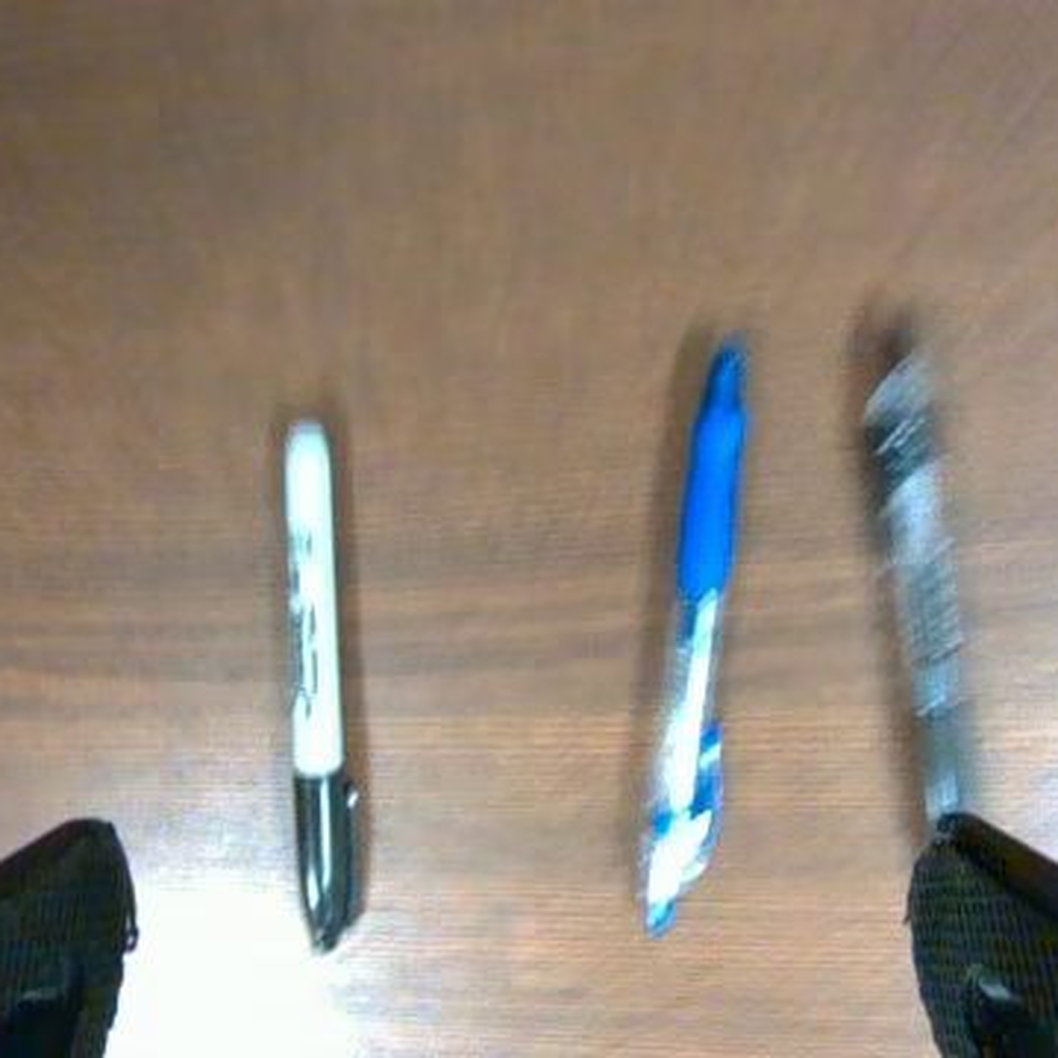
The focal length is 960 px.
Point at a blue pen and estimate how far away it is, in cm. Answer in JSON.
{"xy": [689, 780], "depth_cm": 23.4}
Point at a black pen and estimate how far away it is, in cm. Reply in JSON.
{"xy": [321, 789], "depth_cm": 23.8}
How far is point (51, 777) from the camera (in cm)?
26.2
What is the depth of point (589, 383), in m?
0.225
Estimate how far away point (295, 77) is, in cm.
22.5
